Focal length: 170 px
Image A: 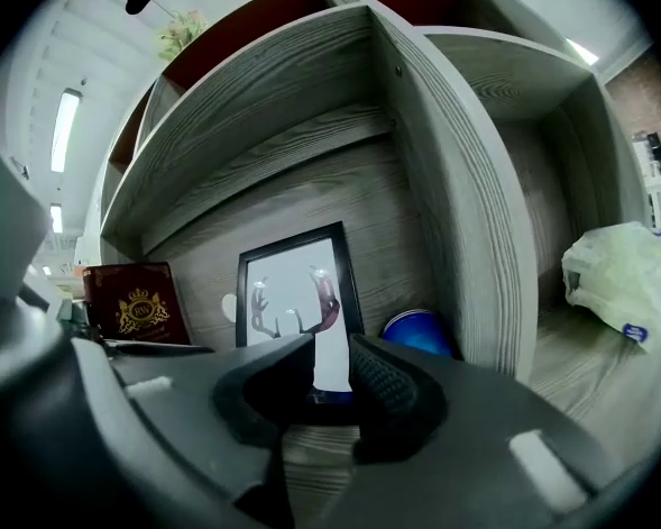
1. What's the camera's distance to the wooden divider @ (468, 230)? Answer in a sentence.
The camera sees the wooden divider @ (468, 230) at a depth of 3.3 inches.
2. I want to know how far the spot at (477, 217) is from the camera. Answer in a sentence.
Along the camera's viewing axis, the spot at (477, 217) is 2.8 inches out.
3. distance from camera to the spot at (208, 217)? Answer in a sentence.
The estimated depth of the spot at (208, 217) from the camera is 9.7 inches.
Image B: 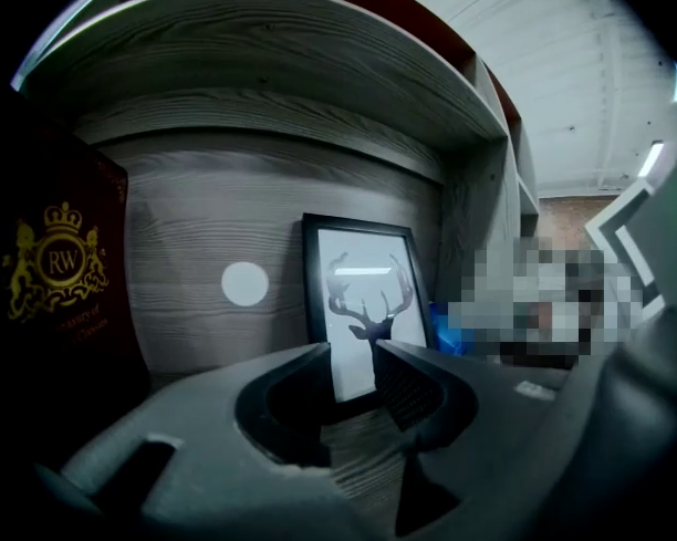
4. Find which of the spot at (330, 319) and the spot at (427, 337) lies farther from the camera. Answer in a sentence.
Given the spot at (330, 319) and the spot at (427, 337), the farther one from the lens is the spot at (427, 337).
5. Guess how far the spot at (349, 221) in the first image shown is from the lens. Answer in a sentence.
The estimated depth of the spot at (349, 221) in the first image shown from the camera is 7.6 inches.
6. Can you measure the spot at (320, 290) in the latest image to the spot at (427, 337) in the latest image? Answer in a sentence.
The real-world distance between the spot at (320, 290) in the latest image and the spot at (427, 337) in the latest image is approximately 5.7 inches.
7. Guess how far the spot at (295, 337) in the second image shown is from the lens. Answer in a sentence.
The estimated depth of the spot at (295, 337) in the second image shown from the camera is 7.6 inches.
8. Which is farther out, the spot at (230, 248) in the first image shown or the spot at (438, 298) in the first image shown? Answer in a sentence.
Of the spot at (230, 248) in the first image shown and the spot at (438, 298) in the first image shown, the camera is farther from the spot at (230, 248) in the first image shown.
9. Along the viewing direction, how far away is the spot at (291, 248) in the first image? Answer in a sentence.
The range from the camera to the spot at (291, 248) in the first image is 7.7 inches.
